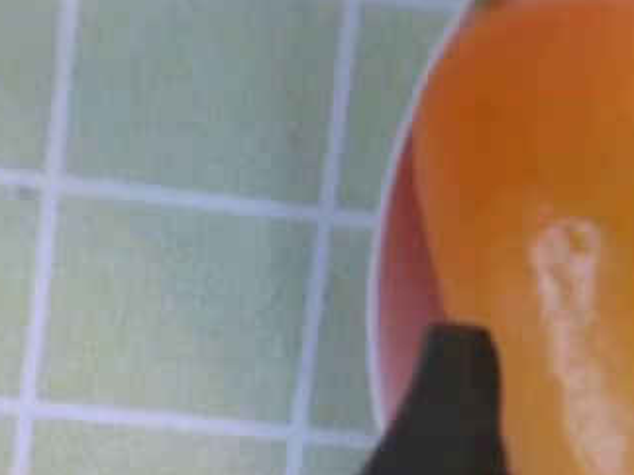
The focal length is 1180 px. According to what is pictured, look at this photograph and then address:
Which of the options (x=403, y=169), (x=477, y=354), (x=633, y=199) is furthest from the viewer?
(x=403, y=169)

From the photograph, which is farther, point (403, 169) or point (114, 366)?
point (114, 366)

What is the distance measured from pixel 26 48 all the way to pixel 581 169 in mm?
105

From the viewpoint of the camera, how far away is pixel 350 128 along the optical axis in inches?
8.19

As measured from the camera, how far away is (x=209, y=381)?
21.4 centimetres

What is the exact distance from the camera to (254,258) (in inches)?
8.33

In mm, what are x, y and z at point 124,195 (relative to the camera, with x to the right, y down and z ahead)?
(-34, -7, 210)

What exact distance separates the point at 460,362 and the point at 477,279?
54 mm

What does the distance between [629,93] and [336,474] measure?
97 mm

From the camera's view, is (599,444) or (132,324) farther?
(132,324)

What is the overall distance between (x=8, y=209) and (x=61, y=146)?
14 millimetres

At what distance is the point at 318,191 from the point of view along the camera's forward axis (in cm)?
21.0

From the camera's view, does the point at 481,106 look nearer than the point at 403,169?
Yes

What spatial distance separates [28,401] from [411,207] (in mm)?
77

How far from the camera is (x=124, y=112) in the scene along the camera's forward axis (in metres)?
0.208

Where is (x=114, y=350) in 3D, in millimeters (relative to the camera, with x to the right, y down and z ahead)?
(-35, 20, 214)

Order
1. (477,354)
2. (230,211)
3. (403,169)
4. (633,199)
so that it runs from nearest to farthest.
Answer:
(477,354), (633,199), (403,169), (230,211)

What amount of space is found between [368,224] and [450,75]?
50 mm

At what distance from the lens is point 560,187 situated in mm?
149

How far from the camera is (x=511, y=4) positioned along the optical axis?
6.48 inches

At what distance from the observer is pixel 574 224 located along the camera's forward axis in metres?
0.147

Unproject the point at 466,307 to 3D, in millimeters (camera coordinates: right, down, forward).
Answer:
(20, 9, 157)

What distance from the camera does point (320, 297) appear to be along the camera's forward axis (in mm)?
212
